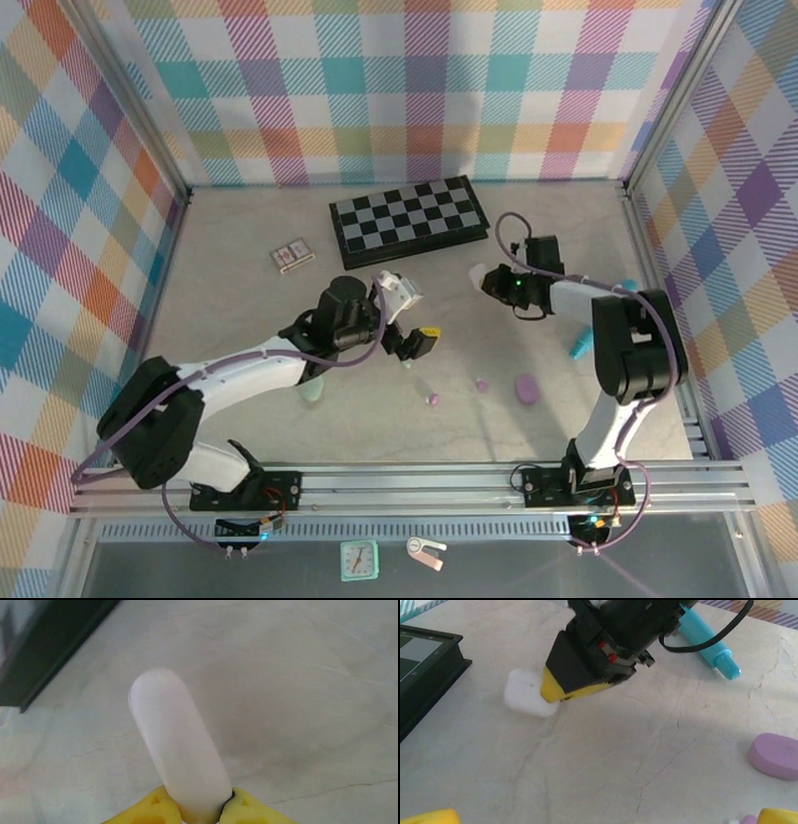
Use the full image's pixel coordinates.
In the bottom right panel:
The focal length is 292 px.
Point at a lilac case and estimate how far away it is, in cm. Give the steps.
Position in the image: (781, 756)
Edge pixels: (776, 777), (788, 737)
Apparent size = √((788 − 776)² + (777 − 737)²) = 42 px
Physical size ≈ 4.4 cm
Distance from the camera = focal length × physical size / apparent size = 292 × 4.4 / 42 = 30.6 cm
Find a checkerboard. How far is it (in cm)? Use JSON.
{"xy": [403, 678], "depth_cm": 31.7}
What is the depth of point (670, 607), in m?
0.23
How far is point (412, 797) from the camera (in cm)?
26.9
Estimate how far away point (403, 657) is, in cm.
34.1
